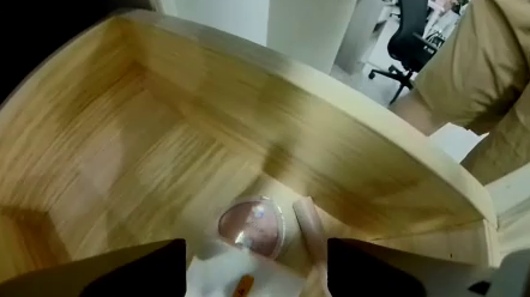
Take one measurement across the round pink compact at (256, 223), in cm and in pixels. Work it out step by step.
Real span ≈ 4.7 cm
Endpoints: (225, 211), (282, 234)
Span in the image = √((282 − 225)² + (234 − 211)²) = 61 px
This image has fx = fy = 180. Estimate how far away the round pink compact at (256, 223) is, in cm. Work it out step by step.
Depth = focal length × real span / span in the image = 180 × 4.7 / 61 = 13.9 cm
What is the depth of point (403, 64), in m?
1.162
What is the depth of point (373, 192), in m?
0.083
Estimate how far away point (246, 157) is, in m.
0.150
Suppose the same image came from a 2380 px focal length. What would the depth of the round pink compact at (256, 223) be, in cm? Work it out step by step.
Depth = focal length × real span / span in the image = 2380 × 4.7 / 61 = 183.4 cm
